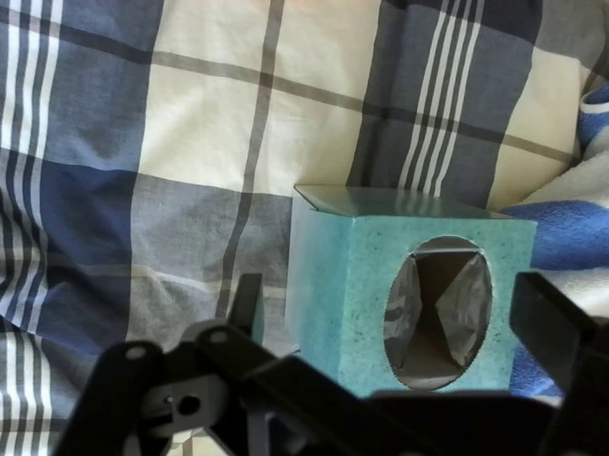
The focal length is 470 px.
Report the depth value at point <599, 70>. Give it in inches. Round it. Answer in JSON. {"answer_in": 16}
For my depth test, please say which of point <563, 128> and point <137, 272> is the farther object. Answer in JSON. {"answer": "point <563, 128>"}
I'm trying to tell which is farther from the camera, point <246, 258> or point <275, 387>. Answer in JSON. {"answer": "point <246, 258>"}
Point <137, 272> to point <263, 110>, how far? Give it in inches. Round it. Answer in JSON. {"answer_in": 6}
